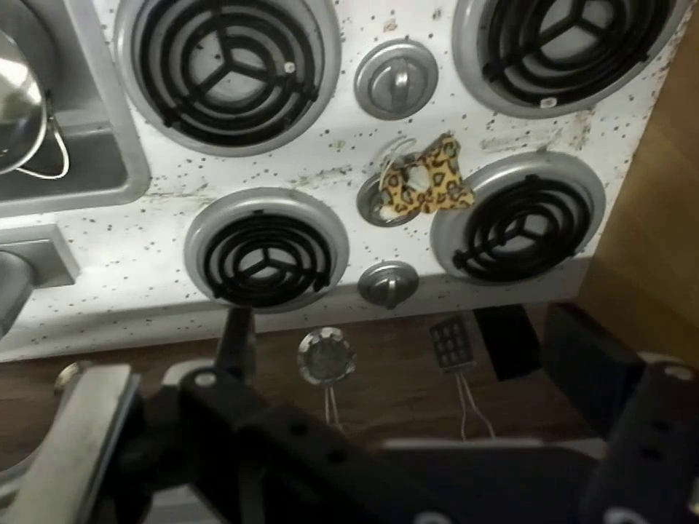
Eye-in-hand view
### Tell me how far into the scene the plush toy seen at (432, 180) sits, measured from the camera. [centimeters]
About 39.3 centimeters from the camera.

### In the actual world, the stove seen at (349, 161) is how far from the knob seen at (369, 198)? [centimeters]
The distance is about 3.6 centimeters.

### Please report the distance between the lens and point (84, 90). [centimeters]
Its depth is about 33.4 centimeters.

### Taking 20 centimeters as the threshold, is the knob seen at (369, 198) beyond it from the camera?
Yes

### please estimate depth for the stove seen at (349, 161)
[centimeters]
38.9 centimeters from the camera.

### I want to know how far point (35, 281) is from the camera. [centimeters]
The depth is 42.6 centimeters.

